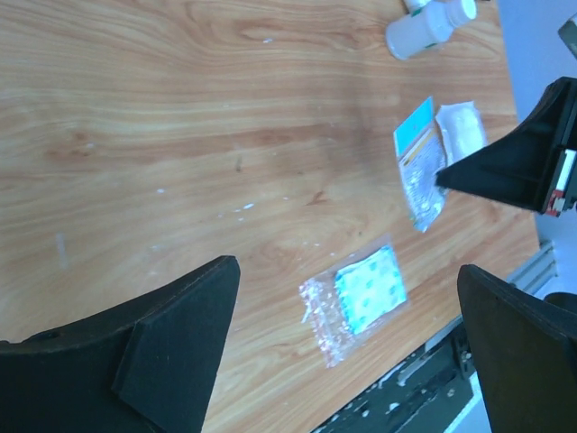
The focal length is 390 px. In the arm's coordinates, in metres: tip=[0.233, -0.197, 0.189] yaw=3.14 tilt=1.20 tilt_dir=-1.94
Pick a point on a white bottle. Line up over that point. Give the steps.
White bottle: pixel (421, 31)
Spot straight below the gripper: (177, 275)
Error right in the image: about 0.219 m
Error up in the image: about 0.277 m
Image right, in the arm's axes = (cos(yaw), sin(yaw)) = (cos(3.14), sin(3.14)) = (-1.000, 0.002)
Image up, in the arm's axes = (-sin(yaw), cos(yaw)) = (-0.002, -1.000)
Move = error right * image right + error up * image up = 0.219 * (-1.000, 0.002) + 0.277 * (-0.002, -1.000) = (-0.220, -0.277) m
Target = tip + move = (0.233, -0.197) + (-0.220, -0.277) = (0.013, -0.474) m
Length of the move = sqrt((-0.220)^2 + (-0.277)^2) = 0.354 m
Already lined up (within 0.02 m)? 0.354 >= 0.02, so no
